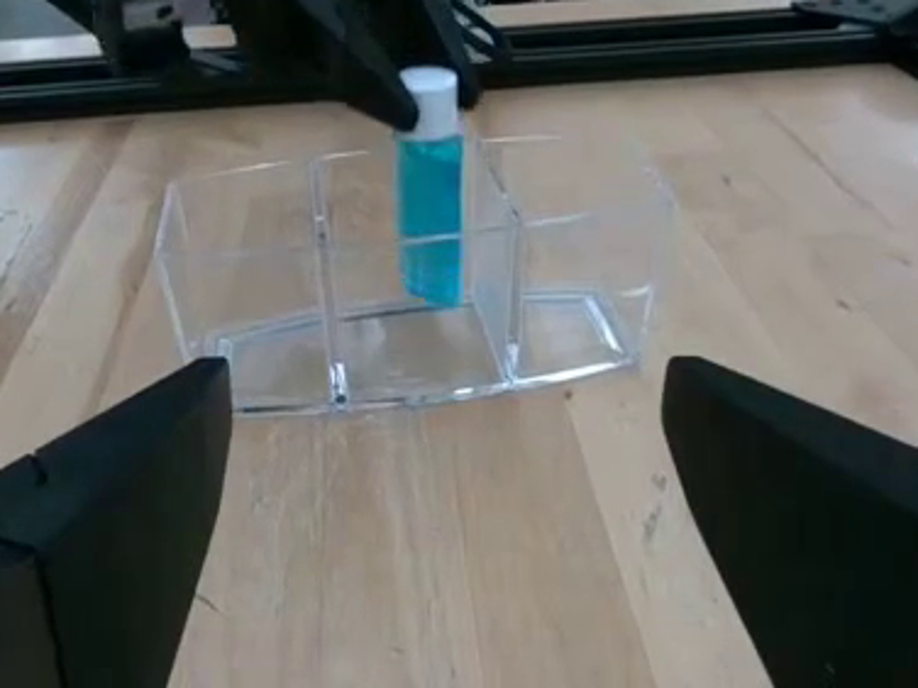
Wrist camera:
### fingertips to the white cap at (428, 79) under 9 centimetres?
no

